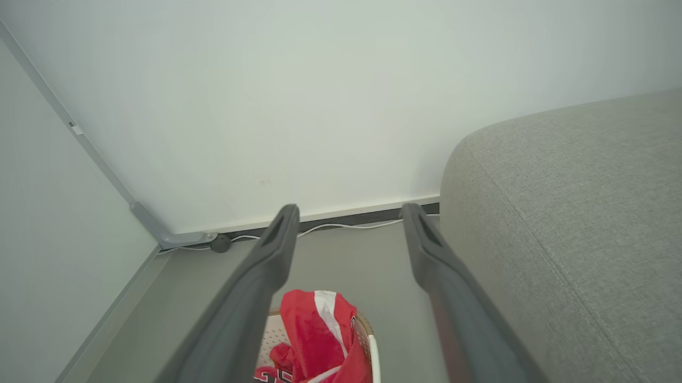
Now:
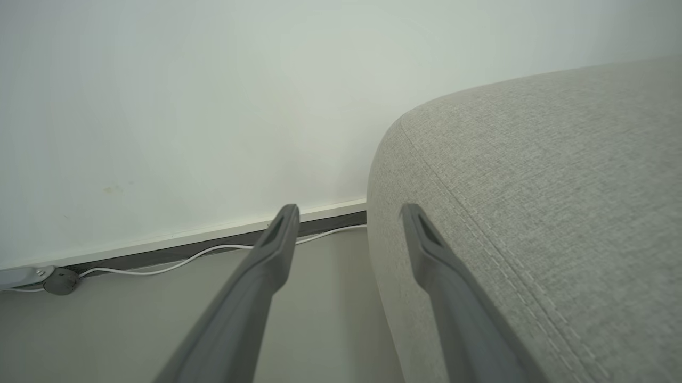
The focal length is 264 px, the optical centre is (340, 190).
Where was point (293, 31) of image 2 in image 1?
[393, 82]
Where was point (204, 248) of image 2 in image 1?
[315, 225]
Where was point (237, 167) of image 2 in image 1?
[345, 169]
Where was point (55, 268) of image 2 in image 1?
[218, 234]
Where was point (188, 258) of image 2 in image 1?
[303, 232]
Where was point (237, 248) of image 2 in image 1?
[339, 226]
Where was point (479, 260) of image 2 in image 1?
[499, 204]
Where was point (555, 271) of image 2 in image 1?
[528, 203]
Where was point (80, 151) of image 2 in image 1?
[252, 157]
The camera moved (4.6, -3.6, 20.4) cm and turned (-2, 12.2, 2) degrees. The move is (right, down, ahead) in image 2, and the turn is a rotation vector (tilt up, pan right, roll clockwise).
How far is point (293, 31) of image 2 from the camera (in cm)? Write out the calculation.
Match in image 1: (393, 82)
Lens distortion: small
Without the rotation = (393, 82) rotated by (2, -12.2, -2) degrees = (333, 72)
Parallax in y = 72 - 31 = 41 px
Pixels from centre = 72 - 190 = -118 px
Depth = (focal length * move down - pixels from centre * move ahead) / parallax = (264 * (-3.6) - (-118) * 20.4) / 41 = (-950.4 - (-2407.2)) / 41 = 1456.8 / 41 = 35.5 cm
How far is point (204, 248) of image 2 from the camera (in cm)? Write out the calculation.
Match in image 1: (315, 225)
Lens distortion: small
Without the rotation = (315, 225) rotated by (2, -12.2, -2) degrees = (258, 219)
Parallax in x = 258 - 204 = 54 px
Pixels from centre = 258 - 340 = -82 px
Depth = (focal length * move right - pixels from centre * move ahead) / parallax = (264 * 4.6 - (-82) * 20.4) / 54 = (1214.4 - (-1672.8)) / 54 = 2887.2 / 54 = 53.5 cm
